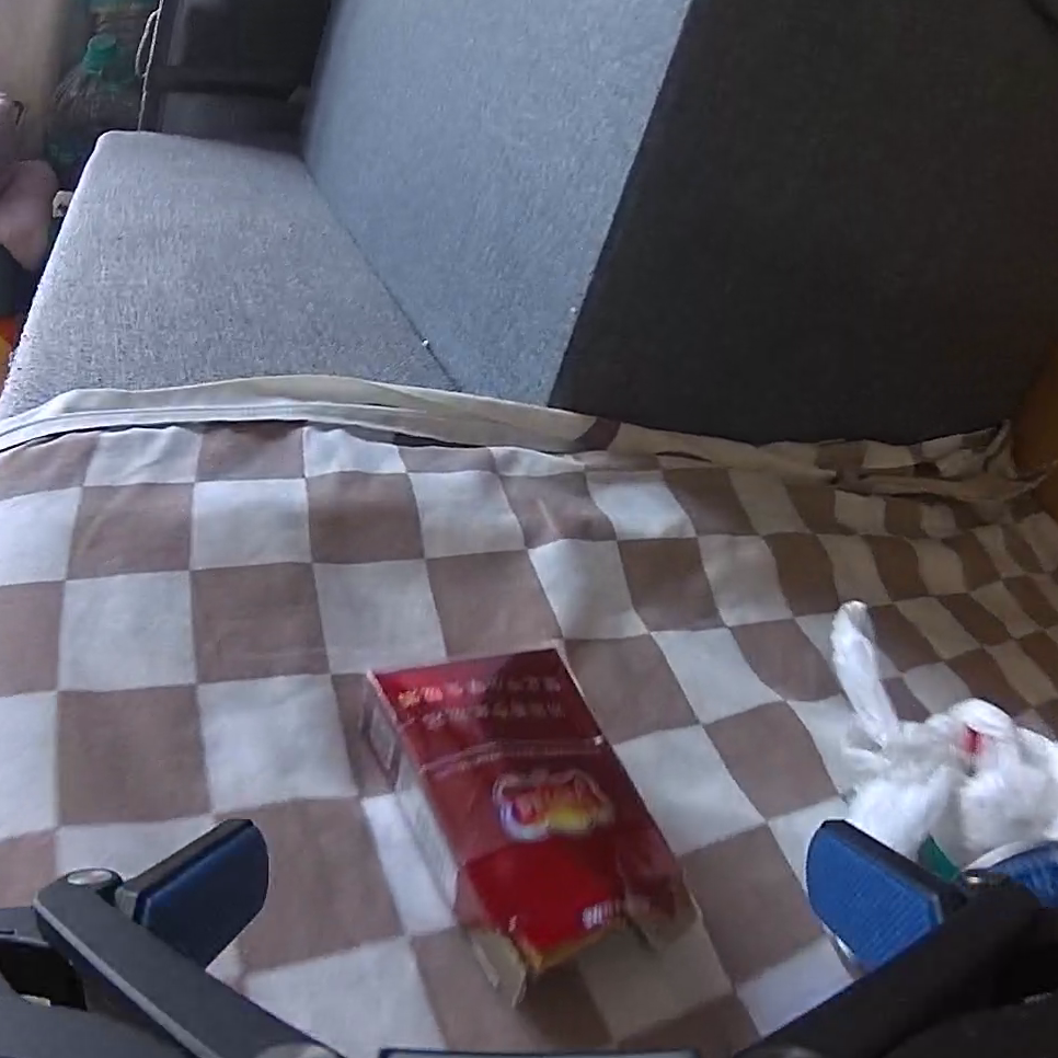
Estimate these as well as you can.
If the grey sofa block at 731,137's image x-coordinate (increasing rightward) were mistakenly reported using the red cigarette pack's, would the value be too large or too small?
too small
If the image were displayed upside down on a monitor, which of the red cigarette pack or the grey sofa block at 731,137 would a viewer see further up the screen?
the red cigarette pack
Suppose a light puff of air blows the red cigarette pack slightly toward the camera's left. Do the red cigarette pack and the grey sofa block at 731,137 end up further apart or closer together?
further apart
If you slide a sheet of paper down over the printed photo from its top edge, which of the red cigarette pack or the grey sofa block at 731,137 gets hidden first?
the grey sofa block
